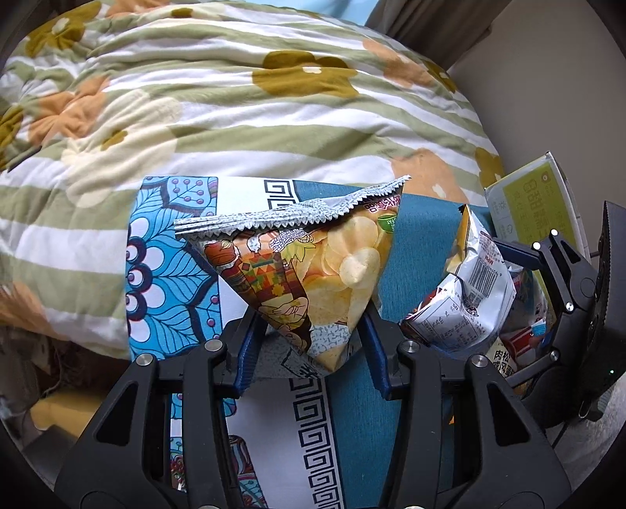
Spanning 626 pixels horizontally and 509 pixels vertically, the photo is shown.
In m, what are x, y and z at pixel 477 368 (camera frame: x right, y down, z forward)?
(0.058, 0.045, 0.061)

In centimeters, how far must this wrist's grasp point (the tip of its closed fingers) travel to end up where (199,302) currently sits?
7.1

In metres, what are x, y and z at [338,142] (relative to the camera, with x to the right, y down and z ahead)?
(0.049, -0.184, 0.429)

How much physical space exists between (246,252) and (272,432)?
131 millimetres

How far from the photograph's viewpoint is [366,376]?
0.514 ft

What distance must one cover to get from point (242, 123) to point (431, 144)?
48.6 centimetres

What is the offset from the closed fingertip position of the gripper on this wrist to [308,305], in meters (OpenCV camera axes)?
(-0.001, -0.009, -0.040)

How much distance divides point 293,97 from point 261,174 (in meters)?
0.210

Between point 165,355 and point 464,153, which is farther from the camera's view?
point 464,153

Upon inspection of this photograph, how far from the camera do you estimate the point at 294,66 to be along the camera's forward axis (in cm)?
48.3

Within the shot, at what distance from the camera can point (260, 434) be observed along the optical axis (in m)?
0.119

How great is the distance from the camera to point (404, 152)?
503 mm

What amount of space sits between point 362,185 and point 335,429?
376mm

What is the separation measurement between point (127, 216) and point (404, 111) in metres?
0.674

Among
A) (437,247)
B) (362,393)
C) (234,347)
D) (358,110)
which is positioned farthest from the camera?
(358,110)

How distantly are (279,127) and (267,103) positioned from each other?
73 millimetres

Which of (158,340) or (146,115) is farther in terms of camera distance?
(146,115)

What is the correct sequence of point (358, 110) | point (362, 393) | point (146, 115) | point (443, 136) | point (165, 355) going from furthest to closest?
point (443, 136), point (358, 110), point (146, 115), point (362, 393), point (165, 355)

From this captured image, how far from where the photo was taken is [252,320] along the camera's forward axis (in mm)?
96

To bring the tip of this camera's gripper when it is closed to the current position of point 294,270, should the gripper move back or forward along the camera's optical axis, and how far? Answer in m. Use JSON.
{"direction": "back", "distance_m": 0.040}

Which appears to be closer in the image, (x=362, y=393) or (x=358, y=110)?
(x=362, y=393)

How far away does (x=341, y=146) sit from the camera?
433mm

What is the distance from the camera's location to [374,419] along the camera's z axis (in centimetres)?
14.6

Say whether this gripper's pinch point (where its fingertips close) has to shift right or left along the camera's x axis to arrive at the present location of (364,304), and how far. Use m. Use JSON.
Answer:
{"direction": "right", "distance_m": 0.021}

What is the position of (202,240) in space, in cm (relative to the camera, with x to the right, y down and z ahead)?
(-4.0, 0.0, 8.1)

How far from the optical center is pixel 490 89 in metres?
0.743

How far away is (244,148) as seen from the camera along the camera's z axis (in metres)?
0.369
